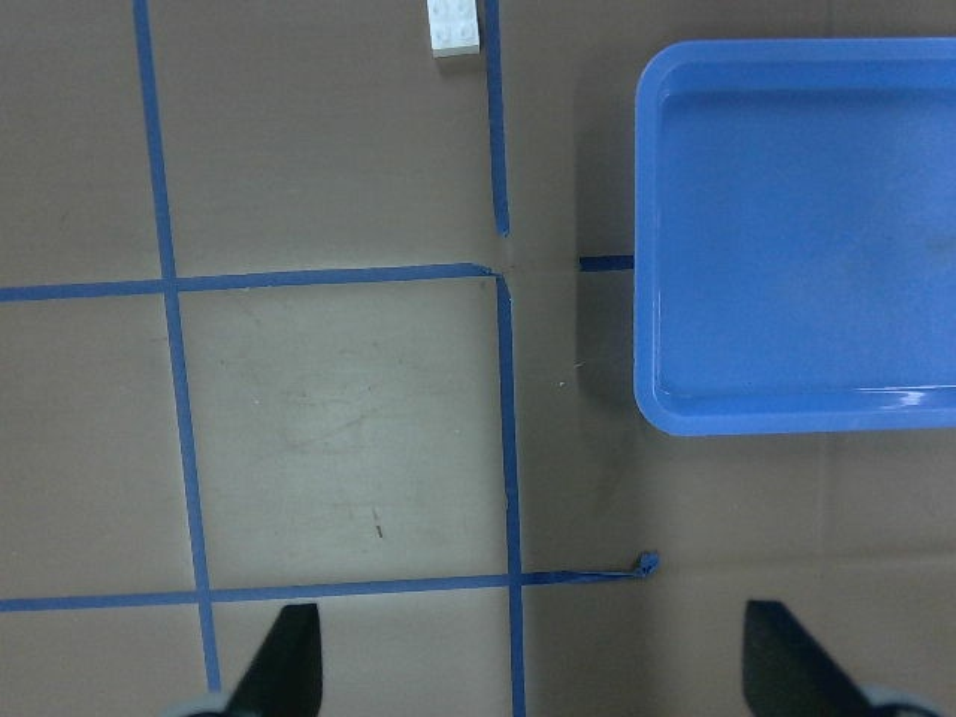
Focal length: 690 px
Guess how far the blue tray at x=795, y=268 is from the lens. (in m)
=> about 0.51 meters
For the gripper to line up with the blue tray at x=795, y=268, what vertical move in the end effector's frame is needed in m?
=> 0.09 meters up
The blue tray at x=795, y=268 - right of the hand or not?
=> yes
